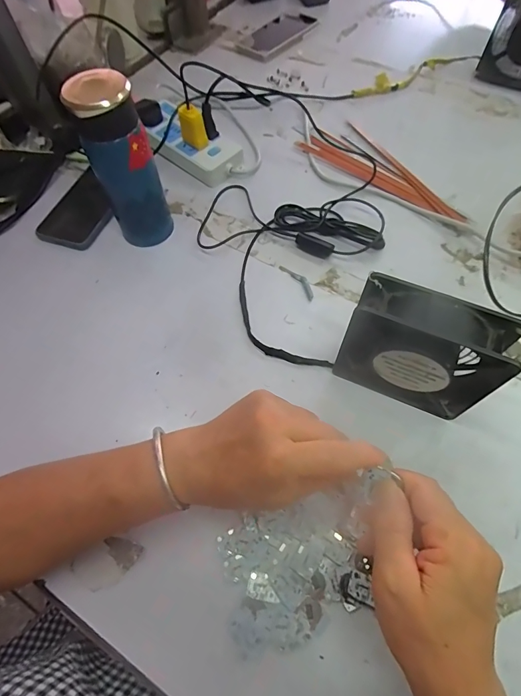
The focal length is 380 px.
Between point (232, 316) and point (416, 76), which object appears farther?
point (416, 76)

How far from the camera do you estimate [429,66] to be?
0.621m

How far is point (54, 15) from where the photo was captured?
1.732ft

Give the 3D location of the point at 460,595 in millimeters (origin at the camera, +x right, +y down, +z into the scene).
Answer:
(104, 129, 196)

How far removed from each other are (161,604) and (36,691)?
0.296 ft

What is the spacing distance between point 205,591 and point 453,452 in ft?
0.795

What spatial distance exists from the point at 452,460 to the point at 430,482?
128mm

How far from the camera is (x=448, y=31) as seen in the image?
2.604ft

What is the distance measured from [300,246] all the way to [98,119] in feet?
0.794

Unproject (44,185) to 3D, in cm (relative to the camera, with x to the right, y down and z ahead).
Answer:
(-29.3, -22.1, 51.3)

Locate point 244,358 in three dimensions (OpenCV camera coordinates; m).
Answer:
(-0.017, 0.011, 0.385)

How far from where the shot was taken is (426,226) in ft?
1.548

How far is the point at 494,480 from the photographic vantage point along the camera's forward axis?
0.330m

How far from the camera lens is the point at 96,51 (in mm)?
519

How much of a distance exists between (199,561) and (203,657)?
61 millimetres

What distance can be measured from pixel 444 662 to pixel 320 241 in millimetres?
380

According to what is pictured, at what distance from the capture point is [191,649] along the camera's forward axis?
0.275 metres

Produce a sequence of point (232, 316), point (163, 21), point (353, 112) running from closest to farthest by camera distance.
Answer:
point (232, 316) < point (353, 112) < point (163, 21)

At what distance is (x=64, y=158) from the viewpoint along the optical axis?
1.781ft

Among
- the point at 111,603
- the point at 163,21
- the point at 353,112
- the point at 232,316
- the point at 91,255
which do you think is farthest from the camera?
the point at 163,21

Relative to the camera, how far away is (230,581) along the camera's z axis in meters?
0.293

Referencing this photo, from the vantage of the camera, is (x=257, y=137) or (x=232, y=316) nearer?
(x=232, y=316)

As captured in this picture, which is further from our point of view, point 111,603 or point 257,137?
point 257,137
